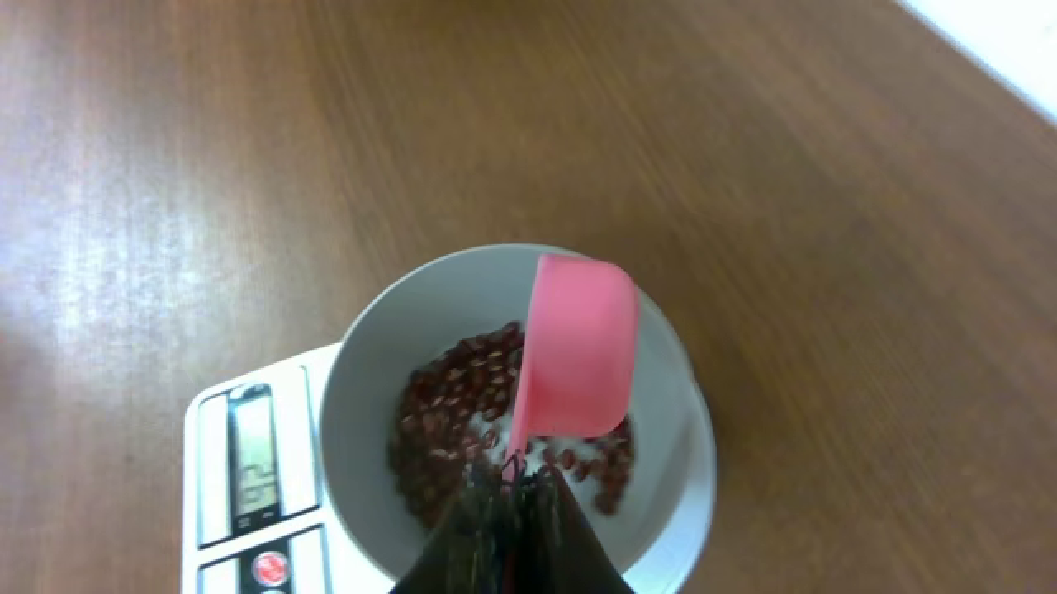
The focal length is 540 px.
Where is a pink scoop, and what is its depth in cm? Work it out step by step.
Pixel: (578, 360)
Edge pixels: (567, 435), (593, 262)
Span in the image = sqrt((593 - 567)^2 + (435 - 262)^2) = 175 px
True span: about 3.8 cm
Distance = focal length * true span / span in the image = 540 * 3.8 / 175 = 11.7 cm
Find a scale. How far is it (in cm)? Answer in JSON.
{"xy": [266, 542], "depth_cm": 21.6}
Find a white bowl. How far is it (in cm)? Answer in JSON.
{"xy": [464, 294], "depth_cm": 21.2}
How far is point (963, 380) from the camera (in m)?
0.250
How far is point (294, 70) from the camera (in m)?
0.396
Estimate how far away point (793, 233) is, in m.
0.297
